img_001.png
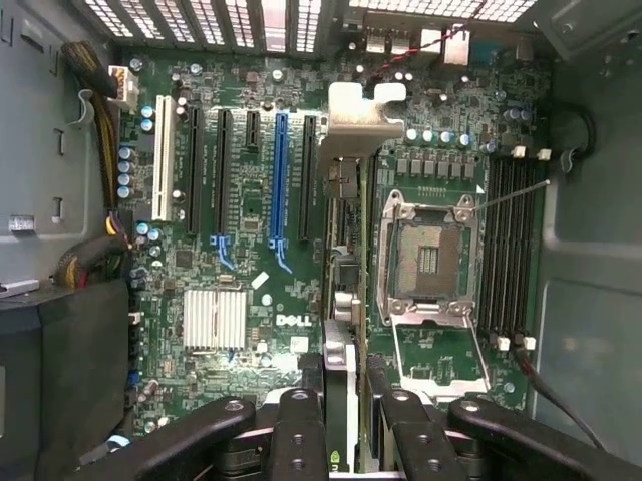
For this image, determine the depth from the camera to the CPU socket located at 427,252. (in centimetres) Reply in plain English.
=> It's roughly 30.1 cm from the lens.
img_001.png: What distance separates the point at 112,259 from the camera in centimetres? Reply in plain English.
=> 24.7 cm.
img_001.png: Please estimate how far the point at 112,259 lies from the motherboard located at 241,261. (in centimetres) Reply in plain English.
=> Best guess: 8.4 cm.
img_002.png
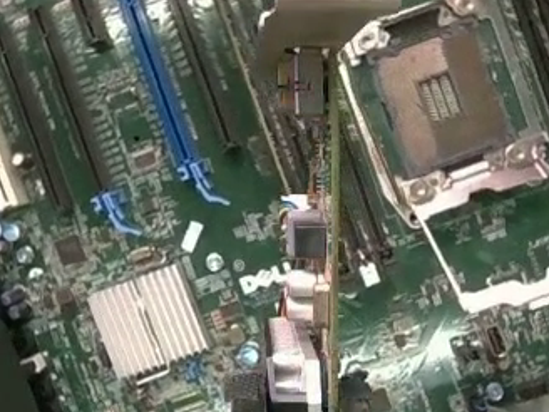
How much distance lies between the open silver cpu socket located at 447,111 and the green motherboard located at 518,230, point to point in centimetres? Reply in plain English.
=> It comes to 6.2 cm.
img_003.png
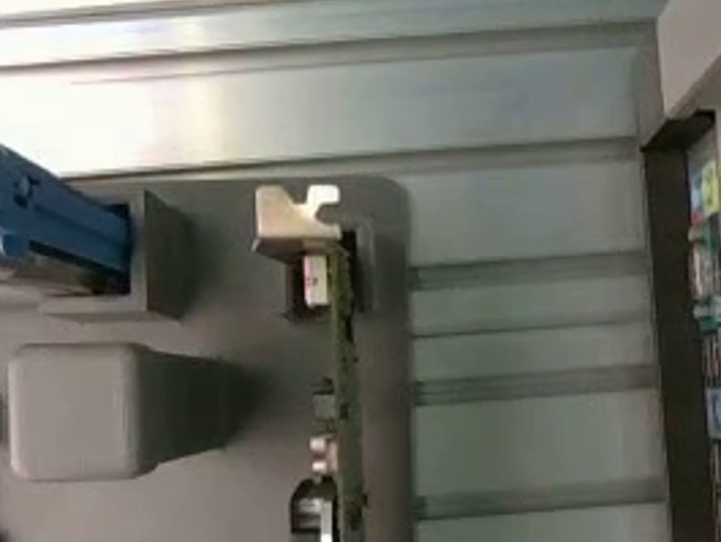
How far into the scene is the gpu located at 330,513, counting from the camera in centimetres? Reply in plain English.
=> I'd estimate 28.8 cm.
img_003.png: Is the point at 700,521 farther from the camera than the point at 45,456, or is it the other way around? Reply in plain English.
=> The farther one is the point at 700,521.
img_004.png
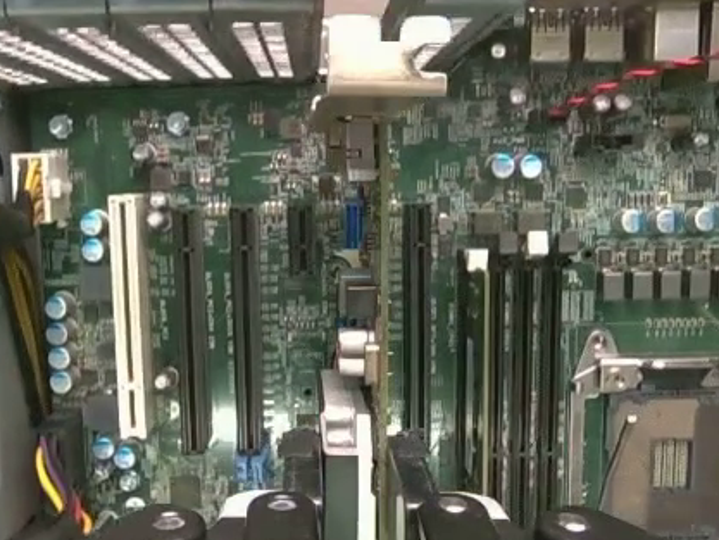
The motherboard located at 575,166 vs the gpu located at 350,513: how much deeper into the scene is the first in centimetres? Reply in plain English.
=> Around 11.0 cm, I think.
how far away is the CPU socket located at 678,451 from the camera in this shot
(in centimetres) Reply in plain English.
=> About 26.2 cm.
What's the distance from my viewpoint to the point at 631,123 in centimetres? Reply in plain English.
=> Looks like 24.5 cm.
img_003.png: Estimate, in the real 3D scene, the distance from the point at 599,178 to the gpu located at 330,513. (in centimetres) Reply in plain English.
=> I get 15.7 cm.
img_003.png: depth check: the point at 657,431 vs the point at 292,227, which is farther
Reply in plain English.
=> I'd go with the point at 657,431.
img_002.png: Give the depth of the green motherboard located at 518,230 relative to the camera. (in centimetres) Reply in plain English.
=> 29.9 cm.
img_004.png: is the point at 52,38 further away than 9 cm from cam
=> Yes
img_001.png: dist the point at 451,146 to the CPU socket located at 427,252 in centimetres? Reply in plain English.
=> Just about 8.2 cm.
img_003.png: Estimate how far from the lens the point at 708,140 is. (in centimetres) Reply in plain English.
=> Depth: 32.6 cm.
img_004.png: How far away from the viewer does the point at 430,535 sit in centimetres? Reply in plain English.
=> It's about 10.2 cm away.
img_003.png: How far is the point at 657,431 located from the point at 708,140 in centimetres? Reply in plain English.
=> Estimated: 10.1 cm.
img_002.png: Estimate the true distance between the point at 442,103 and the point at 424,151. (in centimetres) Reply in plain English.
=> Somewhere around 2.3 cm.
